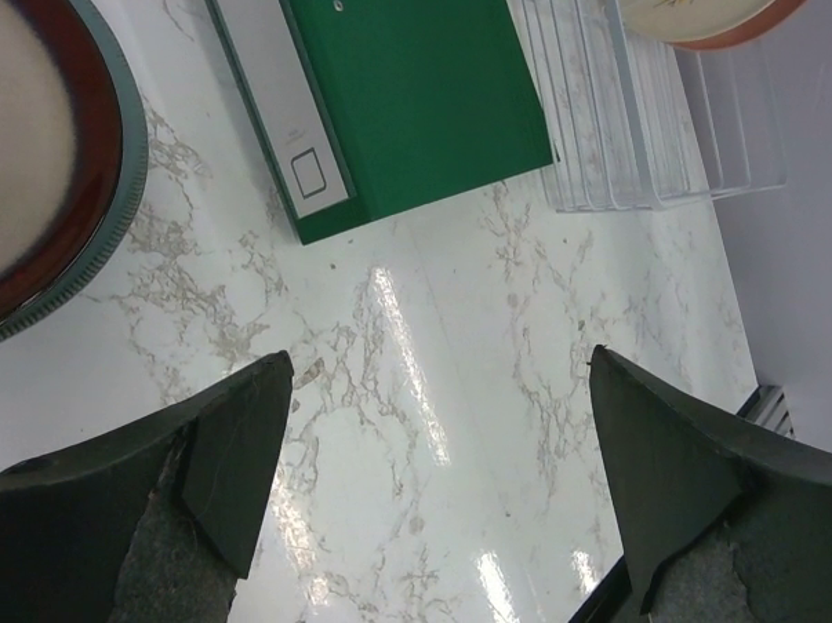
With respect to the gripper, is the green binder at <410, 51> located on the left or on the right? Left, that's it.
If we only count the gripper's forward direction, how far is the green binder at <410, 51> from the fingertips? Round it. 26 centimetres or so.
